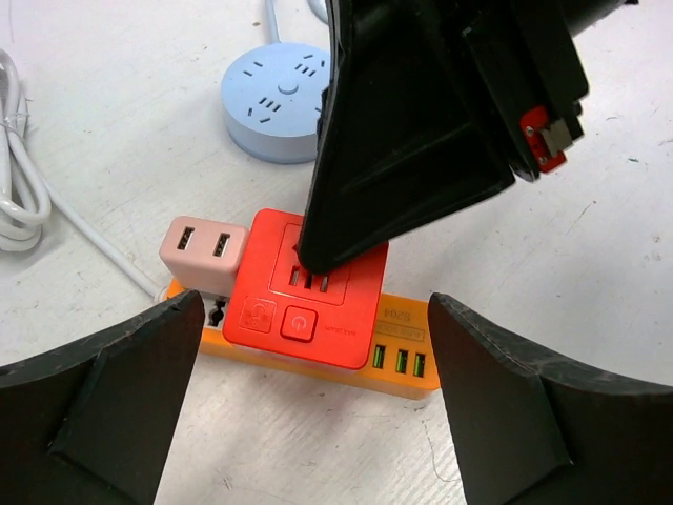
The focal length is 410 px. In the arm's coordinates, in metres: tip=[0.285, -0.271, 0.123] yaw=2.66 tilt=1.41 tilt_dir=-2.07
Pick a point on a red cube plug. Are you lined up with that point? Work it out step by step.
Red cube plug: at (305, 286)
Going straight down, the gripper lands at: (312, 316)
Offset right in the picture ≈ -0.004 m
Offset up in the picture ≈ 0.014 m
Picture right, in the arm's axes = (cos(yaw), sin(yaw)) = (cos(2.66), sin(2.66)) = (-0.886, 0.463)
Picture up, in the arm's axes = (-sin(yaw), cos(yaw)) = (-0.463, -0.886)
Move = offset right * picture right + offset up * picture up = -0.004 * (-0.886, 0.463) + 0.014 * (-0.463, -0.886) = (-0.003, -0.014) m
Goal = tip + move = (0.285, -0.271) + (-0.003, -0.014) = (0.282, -0.285) m
Distance to move = sqrt((-0.003)^2 + (-0.014)^2) = 0.014 m
Lined up (within 0.02 m)? 0.014 < 0.02, so yes
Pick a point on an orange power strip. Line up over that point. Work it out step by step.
Orange power strip: at (405, 358)
Going straight down, the gripper lands at: (312, 316)
Offset right in the picture ≈ 0.051 m
Offset up in the picture ≈ 0.003 m
Picture right, in the arm's axes = (cos(yaw), sin(yaw)) = (cos(2.66), sin(2.66)) = (-0.886, 0.463)
Picture up, in the arm's axes = (-sin(yaw), cos(yaw)) = (-0.463, -0.886)
Move = offset right * picture right + offset up * picture up = 0.051 * (-0.886, 0.463) + 0.003 * (-0.463, -0.886) = (-0.047, 0.021) m
Goal = tip + move = (0.285, -0.271) + (-0.047, 0.021) = (0.238, -0.250) m
Distance to move = sqrt((-0.047)^2 + 0.021^2) = 0.051 m
Lined up before the move (within 0.02 m)? 0.051 >= 0.02, so no
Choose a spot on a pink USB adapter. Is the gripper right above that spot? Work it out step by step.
Pink USB adapter: at (203, 249)
Going straight down, the gripper lands at: (312, 316)
Offset right in the picture ≈ -0.052 m
Offset up in the picture ≈ 0.038 m
Picture right, in the arm's axes = (cos(yaw), sin(yaw)) = (cos(2.66), sin(2.66)) = (-0.886, 0.463)
Picture up, in the arm's axes = (-sin(yaw), cos(yaw)) = (-0.463, -0.886)
Move = offset right * picture right + offset up * picture up = -0.052 * (-0.886, 0.463) + 0.038 * (-0.463, -0.886) = (0.028, -0.058) m
Goal = tip + move = (0.285, -0.271) + (0.028, -0.058) = (0.313, -0.329) m
Distance to move = sqrt(0.028^2 + (-0.058)^2) = 0.064 m
Lined up (within 0.02 m)? 0.064 >= 0.02, so no
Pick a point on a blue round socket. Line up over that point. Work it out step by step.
Blue round socket: at (276, 100)
Going straight down, the gripper lands at: (312, 316)
Offset right in the picture ≈ -0.030 m
Offset up in the picture ≈ 0.189 m
Picture right, in the arm's axes = (cos(yaw), sin(yaw)) = (cos(2.66), sin(2.66)) = (-0.886, 0.463)
Picture up, in the arm's axes = (-sin(yaw), cos(yaw)) = (-0.463, -0.886)
Move = offset right * picture right + offset up * picture up = -0.030 * (-0.886, 0.463) + 0.189 * (-0.463, -0.886) = (-0.061, -0.181) m
Goal = tip + move = (0.285, -0.271) + (-0.061, -0.181) = (0.224, -0.452) m
Distance to move = sqrt((-0.061)^2 + (-0.181)^2) = 0.191 m
Lined up before the move (within 0.02 m)? 0.191 >= 0.02, so no
